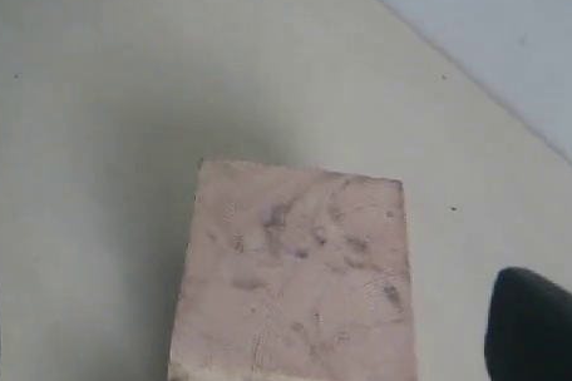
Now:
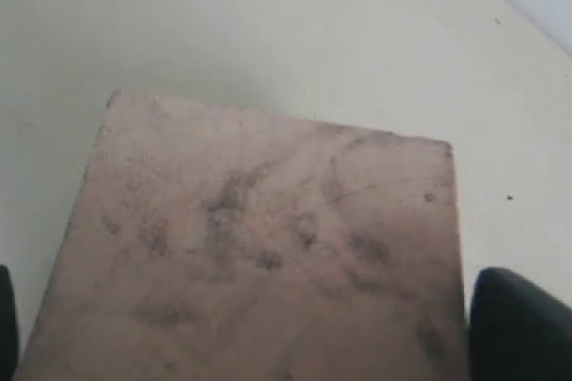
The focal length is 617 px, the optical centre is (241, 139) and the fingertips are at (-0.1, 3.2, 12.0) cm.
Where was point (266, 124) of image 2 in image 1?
[292, 174]
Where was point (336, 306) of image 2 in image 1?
[340, 276]
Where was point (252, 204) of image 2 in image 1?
[289, 222]
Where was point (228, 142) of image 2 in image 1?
[272, 186]
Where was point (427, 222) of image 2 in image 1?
[388, 228]
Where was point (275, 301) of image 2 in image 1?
[306, 275]
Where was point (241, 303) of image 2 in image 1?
[288, 276]
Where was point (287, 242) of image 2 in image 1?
[310, 242]
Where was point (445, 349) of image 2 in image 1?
[400, 297]
